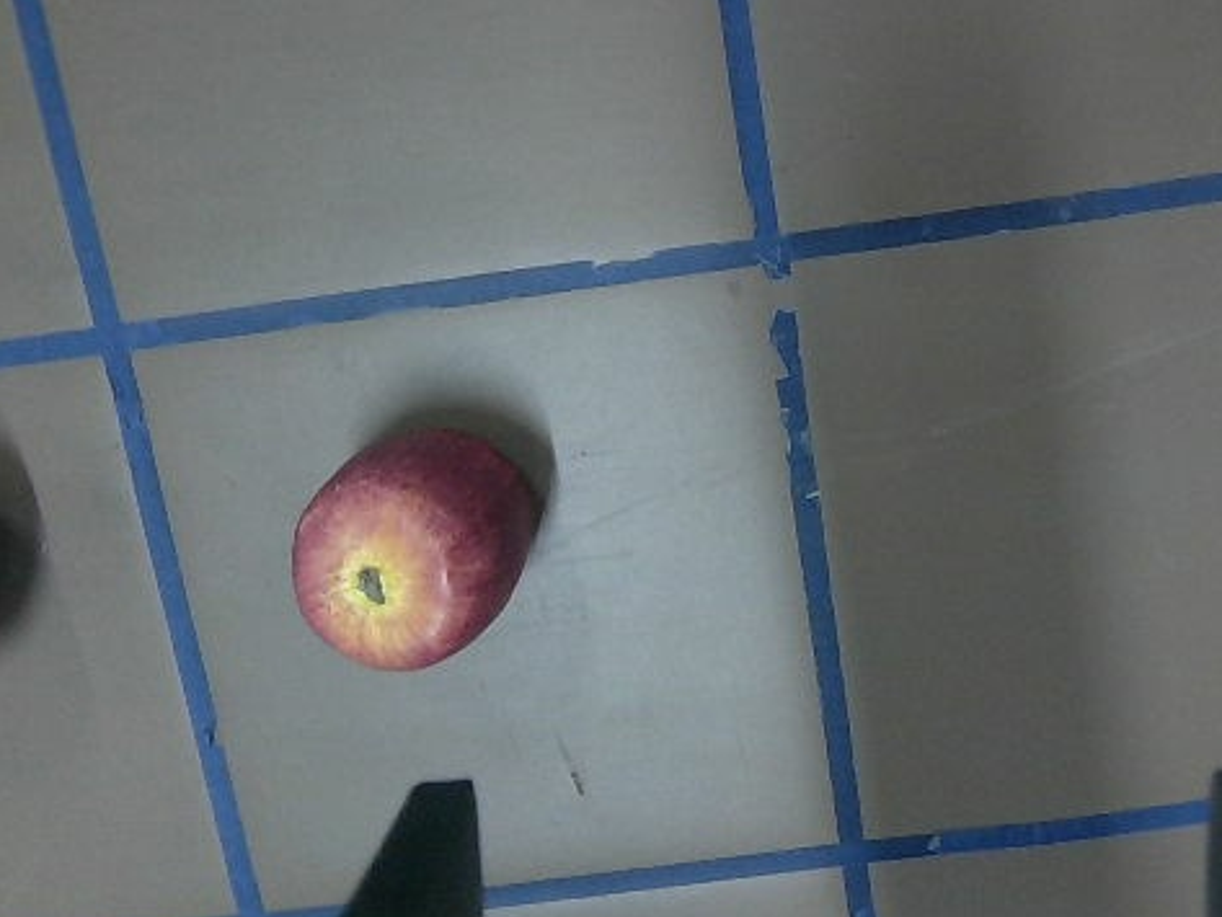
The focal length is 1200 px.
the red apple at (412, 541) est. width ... 82 millimeters
